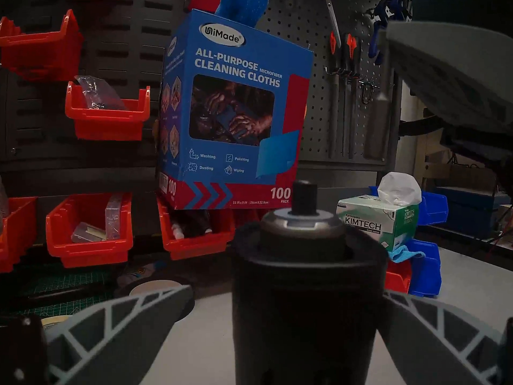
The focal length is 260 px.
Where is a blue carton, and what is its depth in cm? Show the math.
Pixel: (235, 80)
Edges: (217, 208), (243, 25)
Size in the image = √((243 - 217)² + (208 - 25)²) = 185 px
Actual size ≈ 23.3 cm
Depth = focal length · actual size / size in the image = 260 · 23.3 / 185 = 32.7 cm
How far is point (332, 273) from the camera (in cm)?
7.6
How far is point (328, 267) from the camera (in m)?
0.076
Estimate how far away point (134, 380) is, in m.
0.075
